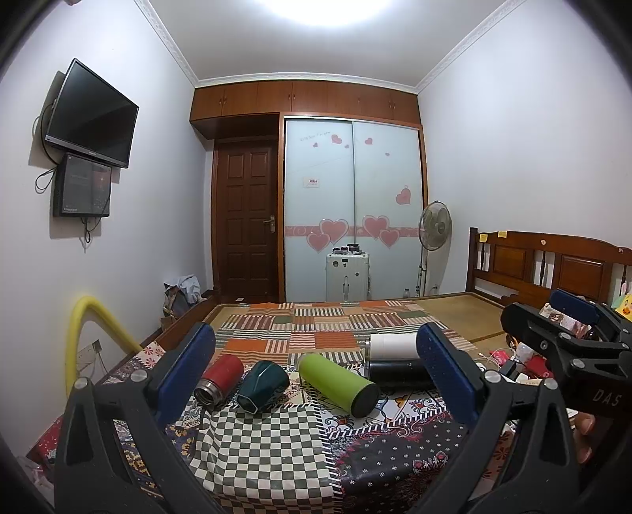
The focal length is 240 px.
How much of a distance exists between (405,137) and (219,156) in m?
2.214

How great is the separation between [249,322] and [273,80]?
235.5cm

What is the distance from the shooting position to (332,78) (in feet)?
6.809

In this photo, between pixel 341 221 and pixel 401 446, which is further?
pixel 341 221

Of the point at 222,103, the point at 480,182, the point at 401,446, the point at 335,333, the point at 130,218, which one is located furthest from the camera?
the point at 222,103

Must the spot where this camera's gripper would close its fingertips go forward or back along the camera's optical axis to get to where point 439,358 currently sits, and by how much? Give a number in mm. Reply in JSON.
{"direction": "back", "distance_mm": 44}

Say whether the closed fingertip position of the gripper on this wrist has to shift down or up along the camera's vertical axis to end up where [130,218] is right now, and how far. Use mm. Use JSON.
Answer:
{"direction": "up", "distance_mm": 281}

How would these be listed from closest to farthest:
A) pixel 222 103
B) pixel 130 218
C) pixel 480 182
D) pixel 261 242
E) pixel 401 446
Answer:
1. pixel 401 446
2. pixel 130 218
3. pixel 480 182
4. pixel 222 103
5. pixel 261 242

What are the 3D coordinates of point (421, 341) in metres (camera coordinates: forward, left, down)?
(0.104, -0.051, 0.042)

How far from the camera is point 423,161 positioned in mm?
2290

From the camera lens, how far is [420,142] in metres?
2.271

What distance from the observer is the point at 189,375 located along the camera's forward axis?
81 millimetres

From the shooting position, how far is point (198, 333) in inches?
3.90

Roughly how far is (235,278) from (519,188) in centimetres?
300.6

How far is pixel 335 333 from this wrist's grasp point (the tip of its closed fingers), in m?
1.012

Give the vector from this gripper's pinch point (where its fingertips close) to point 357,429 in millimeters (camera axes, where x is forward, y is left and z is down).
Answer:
(161, -62, 226)

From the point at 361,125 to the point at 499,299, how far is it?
2027 mm

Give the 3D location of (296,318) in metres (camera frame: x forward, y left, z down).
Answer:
(1.280, 0.106, 0.342)

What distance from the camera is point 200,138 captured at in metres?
2.414

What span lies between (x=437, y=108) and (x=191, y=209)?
2787 mm

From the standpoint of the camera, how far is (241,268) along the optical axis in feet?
9.487

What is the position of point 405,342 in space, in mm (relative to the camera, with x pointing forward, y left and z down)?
(437, -176, 174)

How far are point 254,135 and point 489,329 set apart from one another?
303.8 centimetres

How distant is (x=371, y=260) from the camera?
2.371m

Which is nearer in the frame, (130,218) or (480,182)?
(130,218)

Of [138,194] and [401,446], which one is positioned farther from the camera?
[138,194]

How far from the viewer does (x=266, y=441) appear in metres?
0.268
